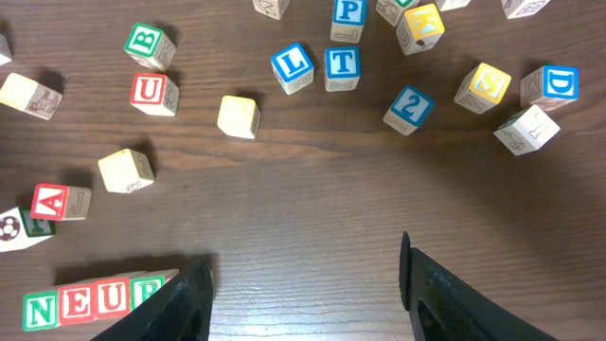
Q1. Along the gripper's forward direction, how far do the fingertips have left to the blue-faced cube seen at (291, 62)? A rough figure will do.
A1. 22 cm

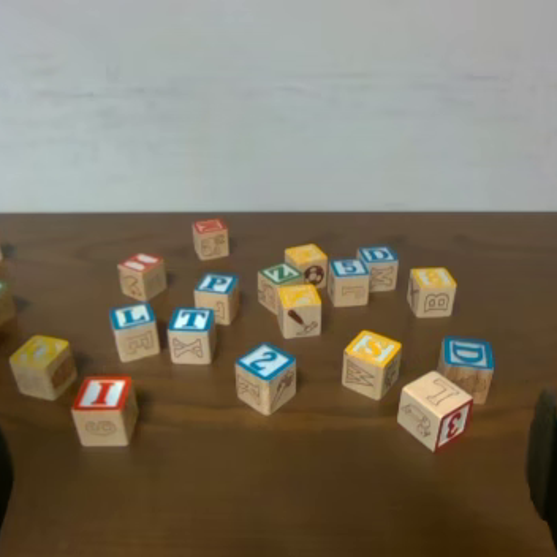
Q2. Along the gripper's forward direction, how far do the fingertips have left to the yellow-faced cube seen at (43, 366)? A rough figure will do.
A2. 21 cm

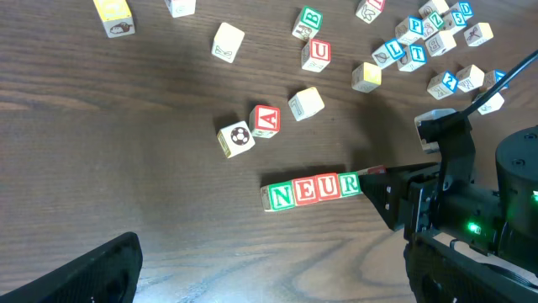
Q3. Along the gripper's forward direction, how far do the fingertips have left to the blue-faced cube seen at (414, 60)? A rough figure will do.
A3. 38 cm

